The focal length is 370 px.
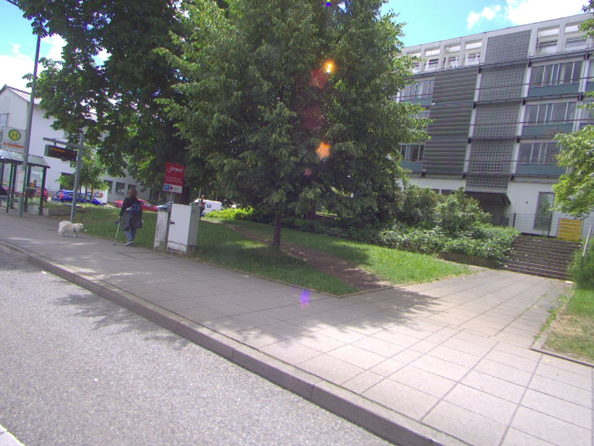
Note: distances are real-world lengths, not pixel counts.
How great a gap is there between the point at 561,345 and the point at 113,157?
21.5m

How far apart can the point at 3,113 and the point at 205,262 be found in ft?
190

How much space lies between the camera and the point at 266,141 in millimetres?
8044

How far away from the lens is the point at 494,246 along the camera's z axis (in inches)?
646

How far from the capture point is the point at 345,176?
34.3 ft

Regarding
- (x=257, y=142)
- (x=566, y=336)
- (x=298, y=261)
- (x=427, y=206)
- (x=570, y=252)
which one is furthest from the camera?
(x=427, y=206)

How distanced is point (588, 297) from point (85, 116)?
2206cm

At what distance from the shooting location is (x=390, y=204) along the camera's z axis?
22354mm

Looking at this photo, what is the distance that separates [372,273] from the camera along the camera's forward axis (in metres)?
10.1

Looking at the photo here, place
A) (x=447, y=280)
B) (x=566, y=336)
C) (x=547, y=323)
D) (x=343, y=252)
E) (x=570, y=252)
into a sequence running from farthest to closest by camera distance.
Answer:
(x=570, y=252)
(x=343, y=252)
(x=447, y=280)
(x=547, y=323)
(x=566, y=336)

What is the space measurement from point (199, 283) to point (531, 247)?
17129 mm

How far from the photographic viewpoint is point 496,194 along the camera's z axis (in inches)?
1128

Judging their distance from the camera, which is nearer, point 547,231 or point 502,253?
point 502,253

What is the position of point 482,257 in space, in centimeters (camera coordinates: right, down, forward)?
(853, 152, 1681)

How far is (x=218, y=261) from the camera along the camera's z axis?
9.35 meters

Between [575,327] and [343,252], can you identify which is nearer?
[575,327]

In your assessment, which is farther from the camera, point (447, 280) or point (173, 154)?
point (173, 154)

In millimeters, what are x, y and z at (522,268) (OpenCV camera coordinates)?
(9988, 1926, 16127)

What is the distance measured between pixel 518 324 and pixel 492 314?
644 millimetres

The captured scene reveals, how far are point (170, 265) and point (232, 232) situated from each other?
23.2ft

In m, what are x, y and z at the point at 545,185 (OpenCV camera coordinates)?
(19.64, -2.85, 28.86)

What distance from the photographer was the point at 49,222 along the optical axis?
1462 centimetres

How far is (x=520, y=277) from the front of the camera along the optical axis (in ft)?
47.3
